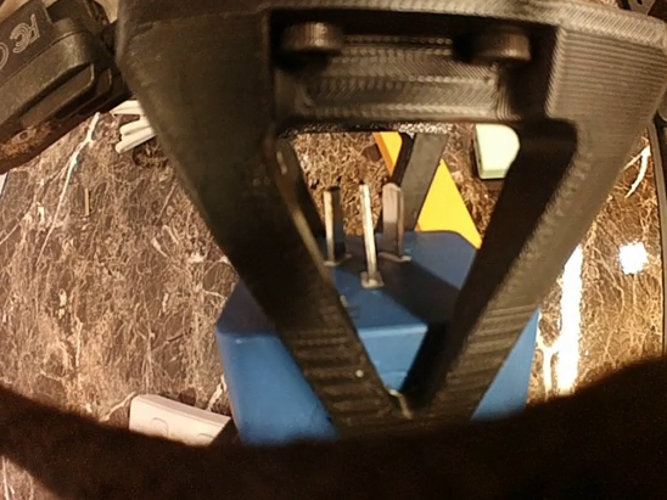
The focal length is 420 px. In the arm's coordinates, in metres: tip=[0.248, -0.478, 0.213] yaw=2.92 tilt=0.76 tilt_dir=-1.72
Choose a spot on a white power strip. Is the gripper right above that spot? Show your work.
White power strip: pixel (155, 415)
Going straight down, the gripper lands at: (408, 378)
Error right in the image ≈ -0.185 m
Error up in the image ≈ -0.038 m
Image right, in the arm's axes = (cos(yaw), sin(yaw)) = (cos(2.92), sin(2.92)) = (-0.976, 0.220)
Image up, in the arm's axes = (-sin(yaw), cos(yaw)) = (-0.220, -0.976)
Move = error right × image right + error up × image up = -0.185 × (-0.976, 0.220) + (-0.038) × (-0.220, -0.976) = (0.189, -0.004) m
New position = tip + move = (0.248, -0.478) + (0.189, -0.004) = (0.437, -0.482) m
Distance to move = √(0.189² + (-0.004)²) = 0.189 m
Lined up (within 0.02 m)? 0.189 ≥ 0.02, so no
